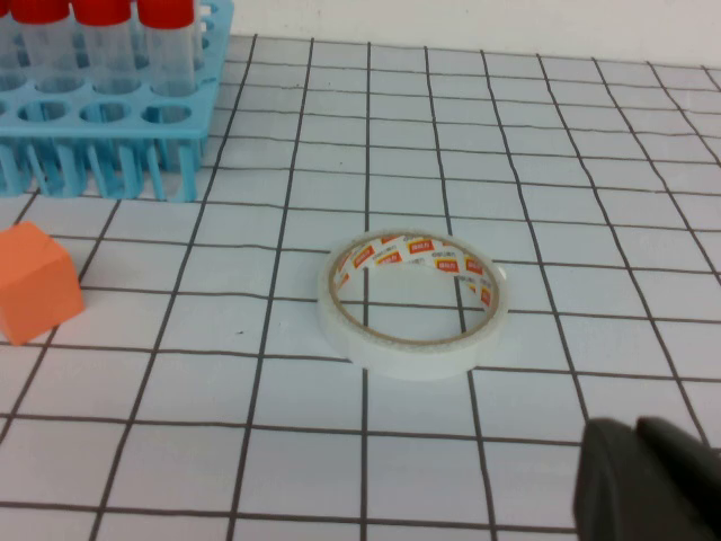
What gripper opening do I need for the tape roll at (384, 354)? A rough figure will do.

Somewhere near 10 centimeters.

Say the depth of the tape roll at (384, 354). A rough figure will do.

Looks like 32 centimeters.

